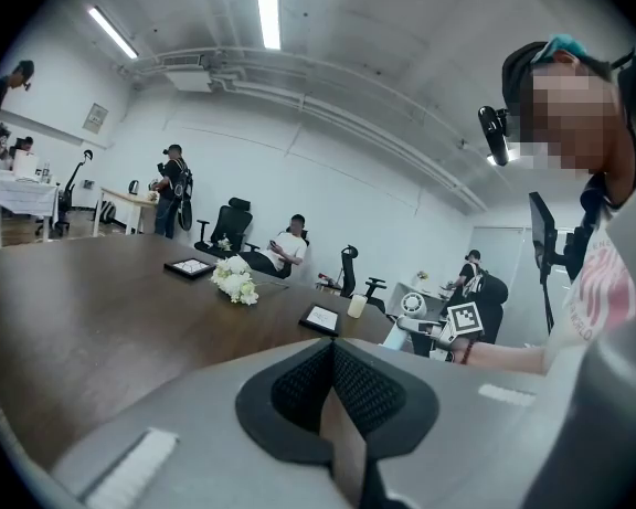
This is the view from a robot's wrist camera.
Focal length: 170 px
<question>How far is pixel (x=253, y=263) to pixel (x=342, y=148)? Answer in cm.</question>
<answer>About 232cm.</answer>
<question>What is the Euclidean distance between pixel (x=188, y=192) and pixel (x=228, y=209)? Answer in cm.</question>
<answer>About 68cm.</answer>
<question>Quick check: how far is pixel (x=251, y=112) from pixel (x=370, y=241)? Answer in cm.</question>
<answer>The distance is about 308cm.</answer>
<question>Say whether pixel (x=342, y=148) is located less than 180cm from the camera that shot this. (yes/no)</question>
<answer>no</answer>
